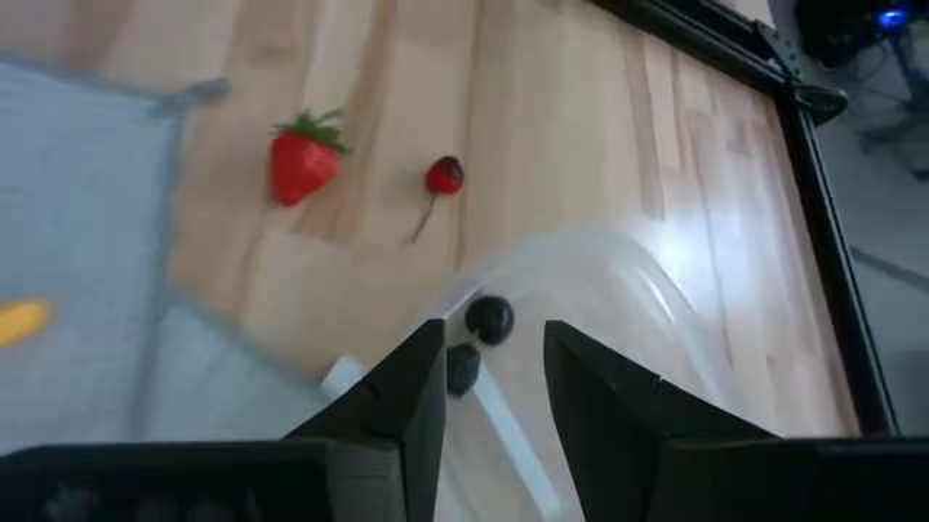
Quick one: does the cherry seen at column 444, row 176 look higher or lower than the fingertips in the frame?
Higher.
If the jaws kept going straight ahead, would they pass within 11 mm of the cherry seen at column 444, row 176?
No.
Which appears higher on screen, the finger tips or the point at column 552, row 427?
The finger tips.
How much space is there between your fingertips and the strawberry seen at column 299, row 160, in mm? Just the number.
149
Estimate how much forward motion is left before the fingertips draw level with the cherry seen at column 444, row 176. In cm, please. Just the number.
16.0
